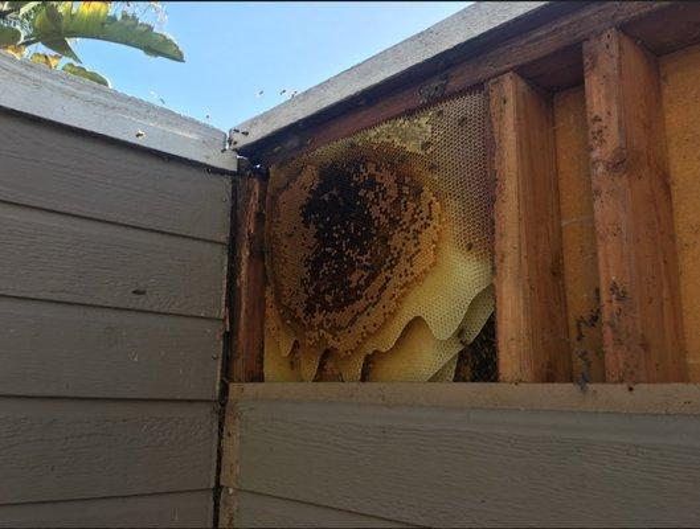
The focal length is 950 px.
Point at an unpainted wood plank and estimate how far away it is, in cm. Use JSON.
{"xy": [631, 213], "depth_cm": 112.0}
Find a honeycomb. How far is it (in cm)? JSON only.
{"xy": [381, 249], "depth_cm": 136.7}
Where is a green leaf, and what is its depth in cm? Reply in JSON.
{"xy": [86, 74], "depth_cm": 221.7}
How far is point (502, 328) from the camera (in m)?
1.20
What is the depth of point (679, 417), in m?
1.05
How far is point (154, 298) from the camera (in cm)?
147.6
